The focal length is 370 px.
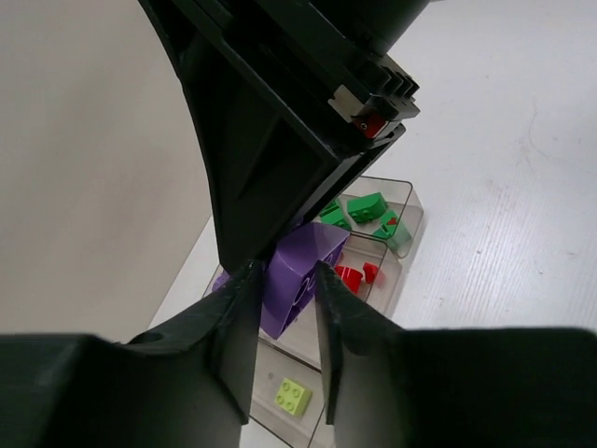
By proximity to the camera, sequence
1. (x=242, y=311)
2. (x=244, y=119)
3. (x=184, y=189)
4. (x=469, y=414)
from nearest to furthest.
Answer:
(x=469, y=414)
(x=242, y=311)
(x=244, y=119)
(x=184, y=189)

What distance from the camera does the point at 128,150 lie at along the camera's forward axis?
53.5 centimetres

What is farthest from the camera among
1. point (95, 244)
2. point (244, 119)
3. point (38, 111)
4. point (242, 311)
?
point (95, 244)

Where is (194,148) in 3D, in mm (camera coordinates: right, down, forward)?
(-182, -137, 621)

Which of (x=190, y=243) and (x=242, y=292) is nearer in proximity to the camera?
(x=242, y=292)

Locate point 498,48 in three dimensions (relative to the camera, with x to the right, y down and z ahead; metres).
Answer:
(0.289, -0.265, 0.529)

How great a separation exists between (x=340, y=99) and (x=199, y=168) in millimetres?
567

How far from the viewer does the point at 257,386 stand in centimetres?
47.7

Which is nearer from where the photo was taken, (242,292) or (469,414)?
(469,414)

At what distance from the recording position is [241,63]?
0.350 ft

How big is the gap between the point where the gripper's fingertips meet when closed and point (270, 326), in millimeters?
25

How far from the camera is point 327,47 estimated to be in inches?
3.94

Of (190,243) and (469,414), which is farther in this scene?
(190,243)

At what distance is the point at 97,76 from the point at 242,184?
0.463 meters

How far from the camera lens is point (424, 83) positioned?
0.567 meters

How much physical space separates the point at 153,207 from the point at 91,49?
23.3 cm

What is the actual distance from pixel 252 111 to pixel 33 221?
47.0 centimetres

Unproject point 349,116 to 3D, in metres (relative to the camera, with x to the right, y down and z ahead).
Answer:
(0.014, -0.034, 0.109)

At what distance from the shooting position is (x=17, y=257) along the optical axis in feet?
1.502

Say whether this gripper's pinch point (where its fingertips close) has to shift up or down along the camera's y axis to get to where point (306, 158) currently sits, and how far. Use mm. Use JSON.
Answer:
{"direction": "up", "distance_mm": 40}

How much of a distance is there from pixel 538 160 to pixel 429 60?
10.15 inches

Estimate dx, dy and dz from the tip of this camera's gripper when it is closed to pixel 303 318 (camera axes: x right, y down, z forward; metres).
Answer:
(0.009, 0.103, 0.338)

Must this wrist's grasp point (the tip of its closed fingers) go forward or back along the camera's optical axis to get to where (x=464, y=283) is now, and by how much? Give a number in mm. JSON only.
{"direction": "forward", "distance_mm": 259}

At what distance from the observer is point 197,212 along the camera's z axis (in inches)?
25.83

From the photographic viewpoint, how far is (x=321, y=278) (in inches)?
4.75

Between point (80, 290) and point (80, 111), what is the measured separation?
25.2 cm

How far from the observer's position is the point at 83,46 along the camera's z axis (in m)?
0.460
